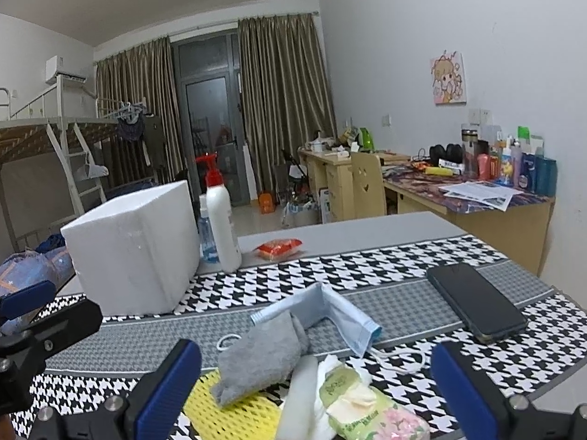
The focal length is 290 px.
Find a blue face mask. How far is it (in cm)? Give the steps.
Position in the image: (338, 316)
Edges: (279, 301), (381, 331)
Apparent size = √((381 - 279)² + (331 - 301)²) = 106 px
Physical size ≈ 11.0 cm
Depth = focal length · physical size / apparent size = 290 · 11.0 / 106 = 30.1 cm
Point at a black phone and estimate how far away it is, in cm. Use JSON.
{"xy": [475, 302], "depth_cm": 30.7}
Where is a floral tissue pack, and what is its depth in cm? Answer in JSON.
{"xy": [380, 428], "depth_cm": 17.2}
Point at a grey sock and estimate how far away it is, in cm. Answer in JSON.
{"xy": [264, 363], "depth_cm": 23.3}
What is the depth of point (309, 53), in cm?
314.1
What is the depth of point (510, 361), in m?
0.23
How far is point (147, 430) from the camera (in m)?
0.06
